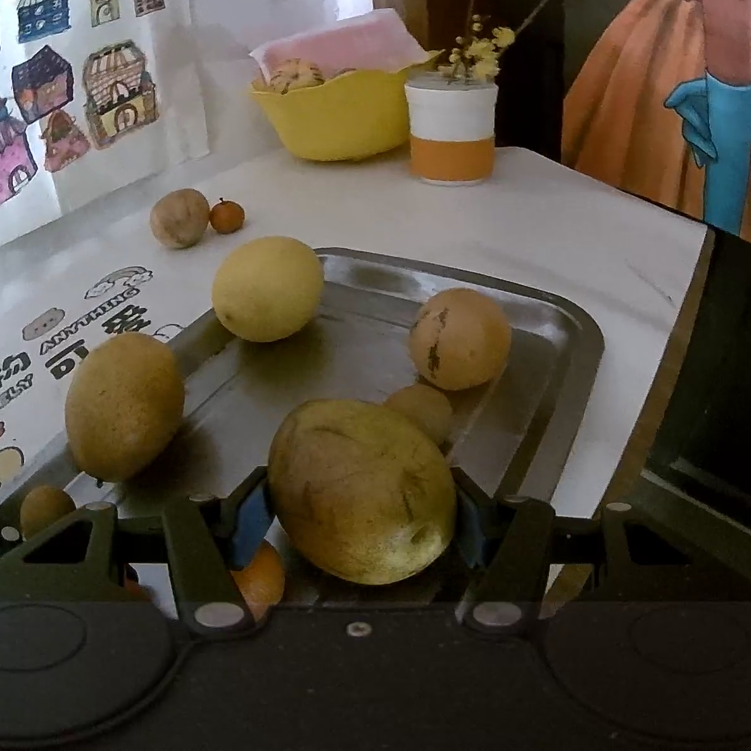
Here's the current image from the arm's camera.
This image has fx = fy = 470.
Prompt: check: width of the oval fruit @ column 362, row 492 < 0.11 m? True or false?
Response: true

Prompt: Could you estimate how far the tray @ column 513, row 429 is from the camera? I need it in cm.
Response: 18.8 cm

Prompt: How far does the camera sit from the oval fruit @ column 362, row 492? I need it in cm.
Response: 10.4 cm

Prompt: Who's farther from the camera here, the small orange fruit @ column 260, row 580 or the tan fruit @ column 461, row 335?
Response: the tan fruit

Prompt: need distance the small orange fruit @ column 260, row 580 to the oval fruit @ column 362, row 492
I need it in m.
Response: 0.043 m

